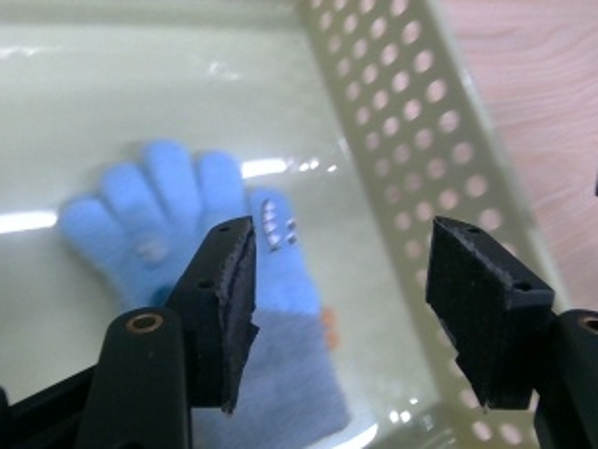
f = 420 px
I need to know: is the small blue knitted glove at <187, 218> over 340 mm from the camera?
Nope.
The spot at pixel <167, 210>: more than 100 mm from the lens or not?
Yep.
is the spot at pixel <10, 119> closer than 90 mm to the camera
Nope.
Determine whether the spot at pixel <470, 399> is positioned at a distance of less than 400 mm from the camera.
Yep.
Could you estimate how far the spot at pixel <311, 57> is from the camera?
About 249 mm.
